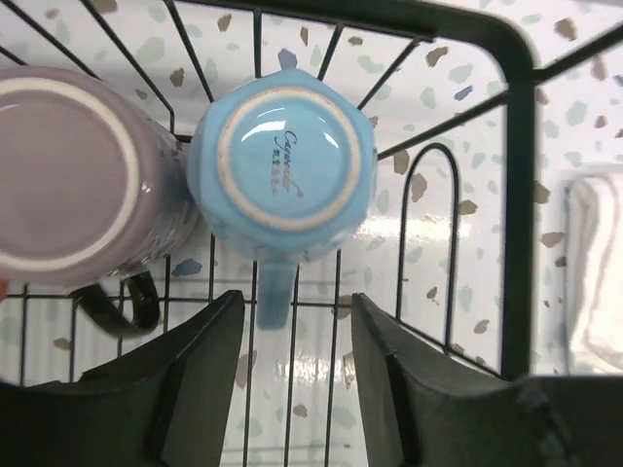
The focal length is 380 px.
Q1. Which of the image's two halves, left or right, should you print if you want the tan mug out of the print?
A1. Right.

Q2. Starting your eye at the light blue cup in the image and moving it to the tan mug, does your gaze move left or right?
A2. Left.

